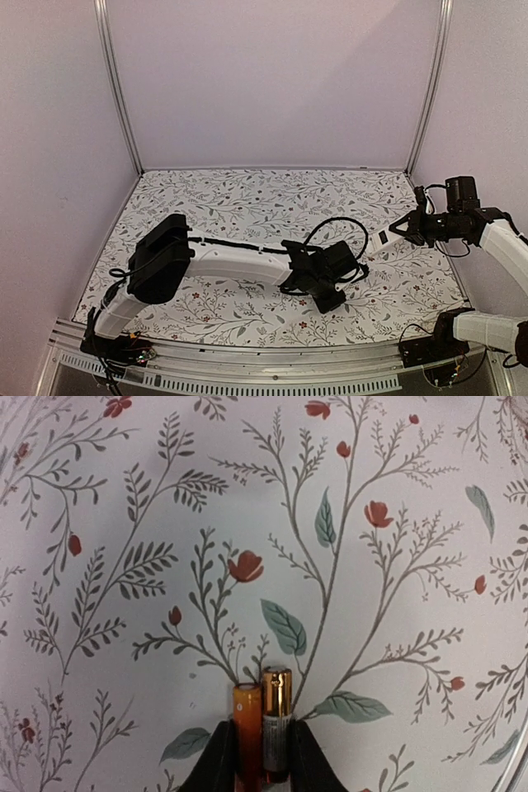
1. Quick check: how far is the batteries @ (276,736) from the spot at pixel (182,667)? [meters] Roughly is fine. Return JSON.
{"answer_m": 0.04}
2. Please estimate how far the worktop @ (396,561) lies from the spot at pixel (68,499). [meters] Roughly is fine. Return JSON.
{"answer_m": 0.15}
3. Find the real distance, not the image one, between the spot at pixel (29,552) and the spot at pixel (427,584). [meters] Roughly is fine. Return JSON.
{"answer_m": 0.19}
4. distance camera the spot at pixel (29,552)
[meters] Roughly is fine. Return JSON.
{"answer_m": 0.11}
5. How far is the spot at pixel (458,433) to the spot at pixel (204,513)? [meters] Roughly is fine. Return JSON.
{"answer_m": 0.14}
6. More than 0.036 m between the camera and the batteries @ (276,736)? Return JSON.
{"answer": true}
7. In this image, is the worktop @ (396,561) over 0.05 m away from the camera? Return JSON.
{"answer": true}
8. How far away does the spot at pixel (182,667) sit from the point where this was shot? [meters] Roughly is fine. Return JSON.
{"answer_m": 0.10}
